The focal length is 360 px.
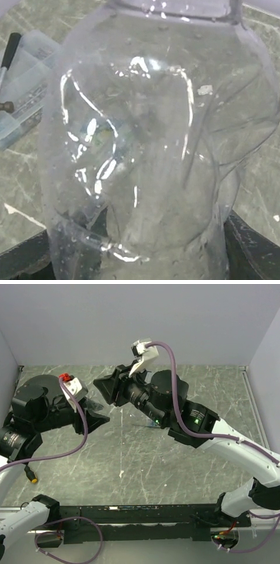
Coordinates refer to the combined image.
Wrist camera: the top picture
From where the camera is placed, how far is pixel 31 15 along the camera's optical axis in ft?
2.472

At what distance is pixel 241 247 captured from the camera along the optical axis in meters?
0.090

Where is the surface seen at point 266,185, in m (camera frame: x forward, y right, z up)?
(0.531, 0.196, -0.070)

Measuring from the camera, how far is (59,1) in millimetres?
777

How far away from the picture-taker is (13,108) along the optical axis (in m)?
0.569

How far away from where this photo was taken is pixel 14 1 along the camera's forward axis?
0.770 meters

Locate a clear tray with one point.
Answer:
[36, 46]

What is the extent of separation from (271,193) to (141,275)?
1.646 feet

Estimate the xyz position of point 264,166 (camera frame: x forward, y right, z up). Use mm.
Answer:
(549, 199, -42)

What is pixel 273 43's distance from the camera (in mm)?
702

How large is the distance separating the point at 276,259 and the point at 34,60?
61.0 cm

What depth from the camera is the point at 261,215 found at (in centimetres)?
50.4

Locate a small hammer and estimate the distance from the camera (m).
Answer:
[3, 67], 0.601 m

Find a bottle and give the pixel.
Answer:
(156,170)

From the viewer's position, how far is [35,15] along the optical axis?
0.753m
